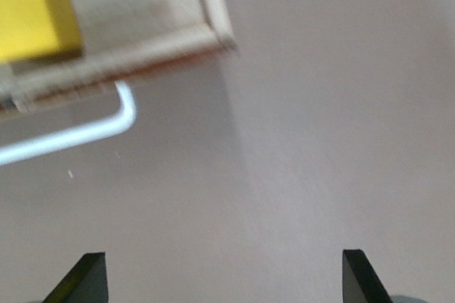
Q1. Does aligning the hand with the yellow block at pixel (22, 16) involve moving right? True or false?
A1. False.

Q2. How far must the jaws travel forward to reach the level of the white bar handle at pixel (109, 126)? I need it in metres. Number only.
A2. 0.13

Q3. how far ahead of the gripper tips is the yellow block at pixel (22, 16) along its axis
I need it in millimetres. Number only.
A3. 41

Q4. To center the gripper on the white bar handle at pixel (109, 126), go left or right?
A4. left

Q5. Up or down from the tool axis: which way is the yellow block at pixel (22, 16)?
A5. up

